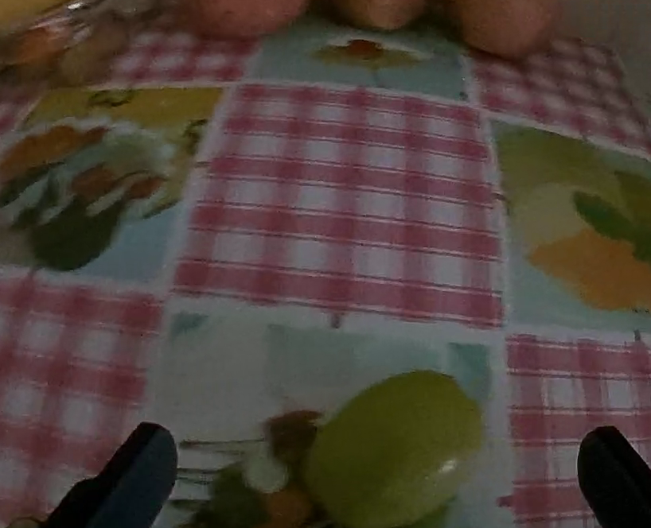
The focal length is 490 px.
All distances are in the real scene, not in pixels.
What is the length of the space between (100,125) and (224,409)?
155 millimetres

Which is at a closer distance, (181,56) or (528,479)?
(528,479)

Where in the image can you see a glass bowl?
(79, 22)

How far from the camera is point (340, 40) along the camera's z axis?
0.268 metres

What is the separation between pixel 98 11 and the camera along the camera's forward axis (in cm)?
20.6

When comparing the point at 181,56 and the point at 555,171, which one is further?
the point at 181,56

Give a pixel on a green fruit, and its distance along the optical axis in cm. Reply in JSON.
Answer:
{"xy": [394, 452], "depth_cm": 11.4}

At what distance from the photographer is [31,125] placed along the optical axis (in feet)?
0.717

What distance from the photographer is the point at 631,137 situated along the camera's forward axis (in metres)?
0.239

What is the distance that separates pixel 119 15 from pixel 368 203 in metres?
0.177

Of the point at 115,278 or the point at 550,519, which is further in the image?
the point at 115,278

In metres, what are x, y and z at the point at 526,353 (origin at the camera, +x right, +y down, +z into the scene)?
(0.072, 0.032, 0.164)

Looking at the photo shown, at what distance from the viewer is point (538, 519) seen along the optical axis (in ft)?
0.434

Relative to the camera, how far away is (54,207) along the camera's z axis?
0.622 ft

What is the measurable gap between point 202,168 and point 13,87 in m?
0.157

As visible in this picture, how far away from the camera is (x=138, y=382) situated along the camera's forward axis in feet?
0.504

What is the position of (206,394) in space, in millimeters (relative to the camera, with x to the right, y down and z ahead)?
(-39, 42, 153)

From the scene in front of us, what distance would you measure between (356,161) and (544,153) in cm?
9.6

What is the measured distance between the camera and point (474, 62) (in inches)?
10.37
